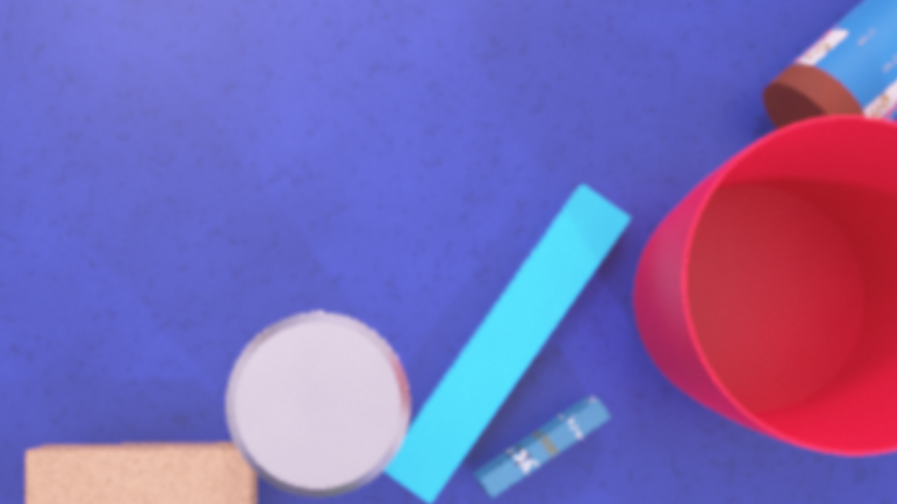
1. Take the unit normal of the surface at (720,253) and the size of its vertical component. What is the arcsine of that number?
90°.
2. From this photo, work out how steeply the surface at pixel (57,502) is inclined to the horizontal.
0°.
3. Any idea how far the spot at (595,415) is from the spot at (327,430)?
14.9 centimetres.
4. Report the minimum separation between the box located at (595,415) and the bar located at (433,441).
1.1 centimetres.
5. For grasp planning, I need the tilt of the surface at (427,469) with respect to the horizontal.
0°.
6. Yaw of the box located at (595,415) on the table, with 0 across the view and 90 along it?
34°.
